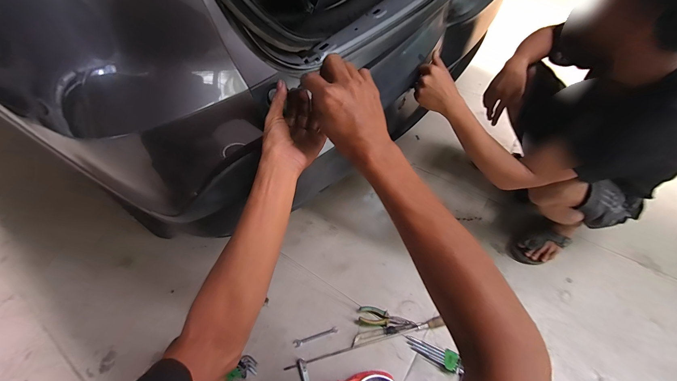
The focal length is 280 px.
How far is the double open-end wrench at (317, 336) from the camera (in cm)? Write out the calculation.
Edge pixels: (293, 344), (337, 328)
Physical span parallel to the image plane ~ 13.6 cm
Span in pixels = sqrt((337 - 293)**2 + (344 - 328)**2) = 47 px
Depth = focal length * physical span / span in pixels = 280 * 13.6 / 47 = 81.0 cm
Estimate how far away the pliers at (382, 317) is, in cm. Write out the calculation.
Edge pixels: (357, 319), (415, 323)
Physical span parallel to the image plane ~ 17.0 cm
Span in pixels = sqrt((415 - 357)**2 + (323 - 319)**2) = 58 px
Depth = focal length * physical span / span in pixels = 280 * 17.0 / 58 = 82.1 cm
